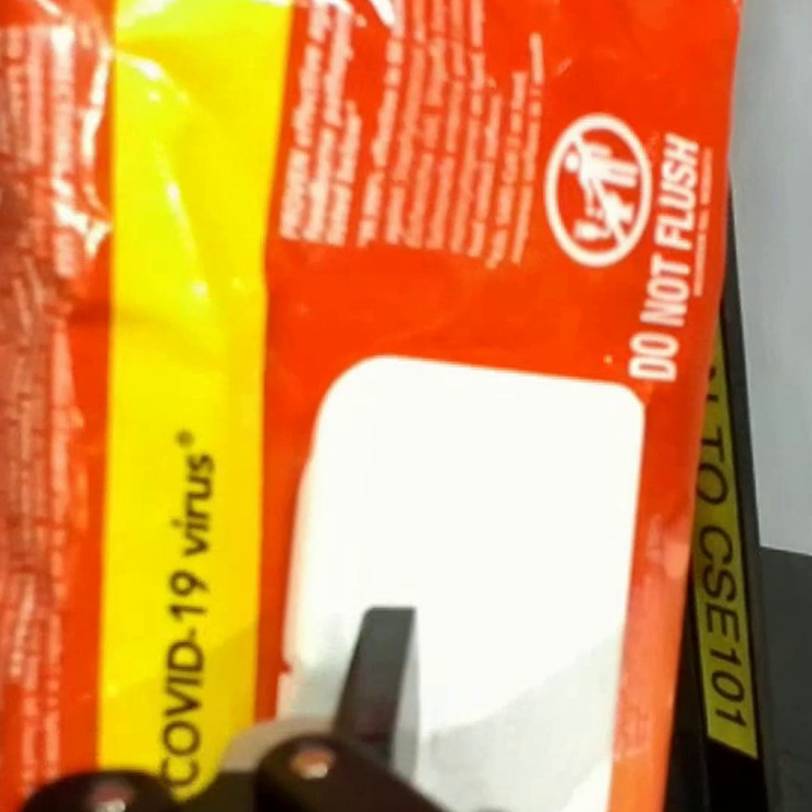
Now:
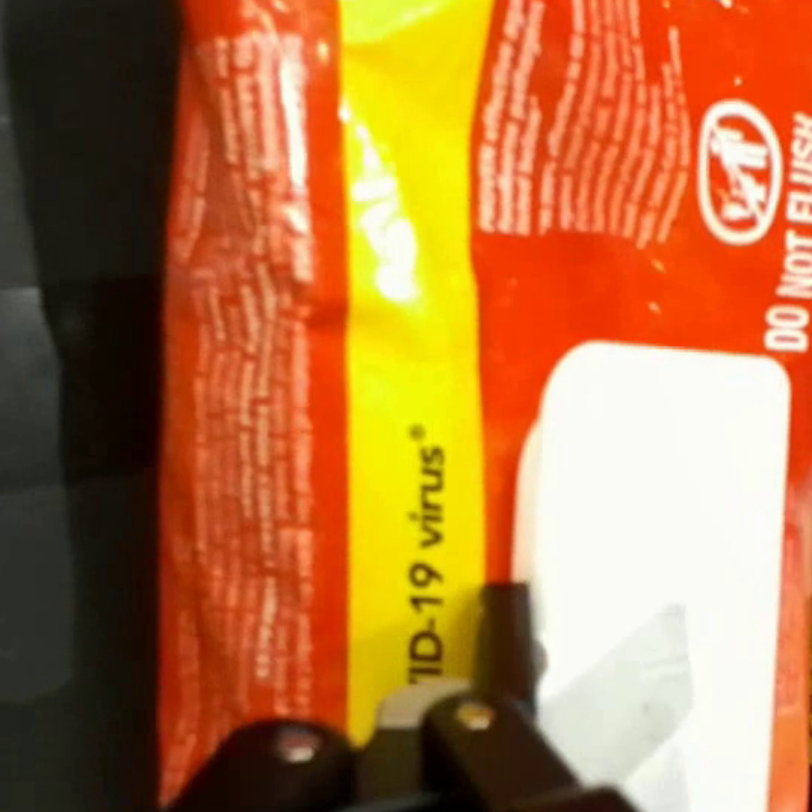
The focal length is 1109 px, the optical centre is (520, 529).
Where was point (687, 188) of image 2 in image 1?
[534, 205]
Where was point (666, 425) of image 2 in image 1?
[518, 436]
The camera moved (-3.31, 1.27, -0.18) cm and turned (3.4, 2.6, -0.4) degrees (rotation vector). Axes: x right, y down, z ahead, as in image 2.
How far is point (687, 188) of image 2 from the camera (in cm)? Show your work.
In image 1: (534, 205)
Lens distortion: small
Without the rotation = (534, 205) rotated by (-3.4, -2.6, 0.4) degrees = (486, 275)
Shift in x = 486 - 687 = -201 px
Pixels from centre = 486 - 520 = -34 px
Depth = (focal length × move right - pixels from centre × move ahead) / shift = (1109 × (-3.31) - (-34) × (-0.18)) / (-201) = (-3670.79 - 6.12) / (-201) = -3676.91 / (-201) = 18.3 cm
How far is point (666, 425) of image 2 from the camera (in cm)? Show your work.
In image 1: (518, 436)
Lens distortion: small
Without the rotation = (518, 436) rotated by (-3.4, -2.6, 0.4) degrees = (468, 502)
Shift in x = 468 - 666 = -198 px
Pixels from centre = 468 - 520 = -52 px
Depth = (focal length × move right - pixels from centre × move ahead) / shift = (1109 × (-3.31) - (-52) × (-0.18)) / (-198) = (-3670.79 - 9.36) / (-198) = -3680.15 / (-198) = 18.6 cm
